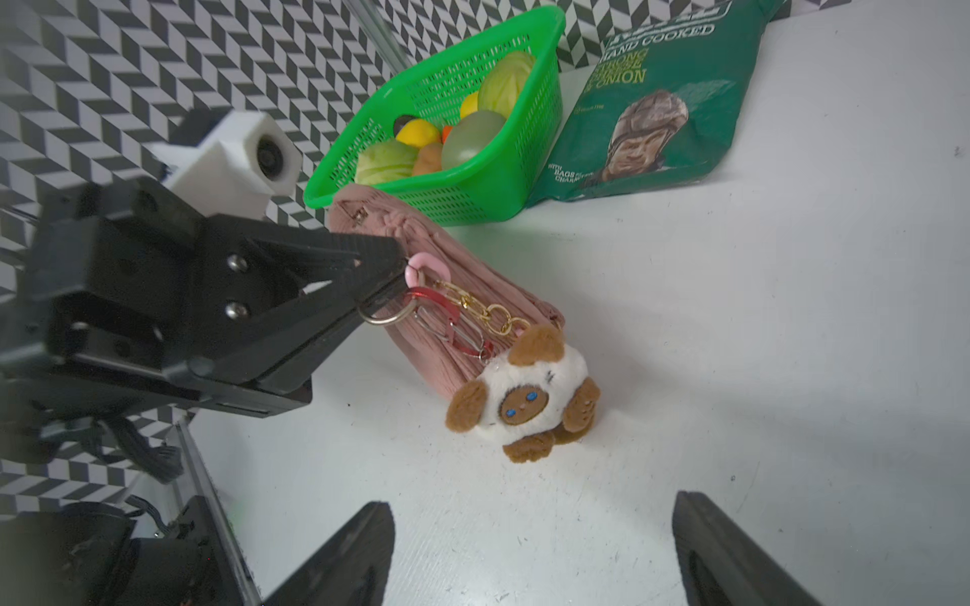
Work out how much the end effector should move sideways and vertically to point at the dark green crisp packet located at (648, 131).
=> 12.0cm to the right, 9.0cm up
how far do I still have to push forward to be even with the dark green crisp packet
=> 27.7cm
